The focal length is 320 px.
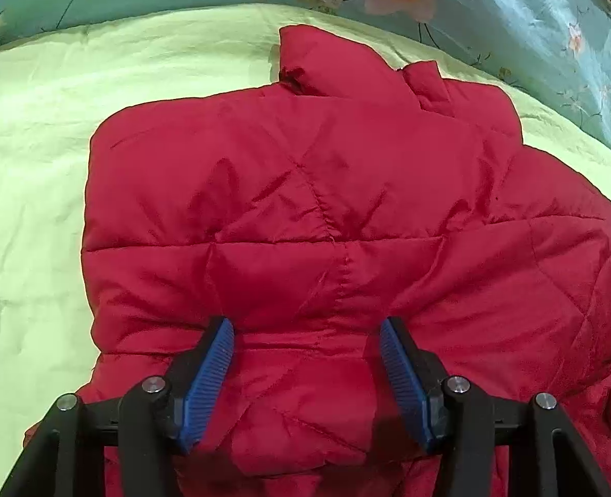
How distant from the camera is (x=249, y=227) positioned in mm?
123

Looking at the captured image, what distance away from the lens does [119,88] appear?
8.48 inches

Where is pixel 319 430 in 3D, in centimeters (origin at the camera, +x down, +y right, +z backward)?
(6.5, 0.5, -10.0)

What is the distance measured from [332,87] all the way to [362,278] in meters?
0.159

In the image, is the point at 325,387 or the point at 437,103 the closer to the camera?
the point at 325,387

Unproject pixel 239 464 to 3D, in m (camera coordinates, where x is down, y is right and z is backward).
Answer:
(0.076, -0.023, -0.091)

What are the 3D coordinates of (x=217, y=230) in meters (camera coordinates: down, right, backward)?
(-0.007, -0.035, -0.121)

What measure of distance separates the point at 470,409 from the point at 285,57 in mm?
255

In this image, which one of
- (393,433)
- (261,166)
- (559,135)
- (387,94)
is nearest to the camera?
(393,433)

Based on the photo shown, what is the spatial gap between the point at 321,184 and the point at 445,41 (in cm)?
33.6

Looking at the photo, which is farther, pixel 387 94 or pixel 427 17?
pixel 427 17

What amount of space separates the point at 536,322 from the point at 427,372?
0.280 feet

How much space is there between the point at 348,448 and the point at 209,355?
6.0 cm

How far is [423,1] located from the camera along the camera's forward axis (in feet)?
0.854

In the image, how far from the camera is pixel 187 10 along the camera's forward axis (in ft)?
0.800

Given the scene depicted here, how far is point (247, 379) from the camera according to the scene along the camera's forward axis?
0.355ft

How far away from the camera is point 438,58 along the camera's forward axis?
0.317 metres

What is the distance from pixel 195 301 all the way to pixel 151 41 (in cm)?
27.7

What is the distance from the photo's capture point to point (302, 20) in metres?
0.266

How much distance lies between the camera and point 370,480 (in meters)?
0.098

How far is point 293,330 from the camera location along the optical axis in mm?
122

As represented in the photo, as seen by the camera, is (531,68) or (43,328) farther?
(531,68)

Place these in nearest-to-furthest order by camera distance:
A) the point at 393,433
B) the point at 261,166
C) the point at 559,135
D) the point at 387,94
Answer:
the point at 393,433 < the point at 261,166 < the point at 387,94 < the point at 559,135
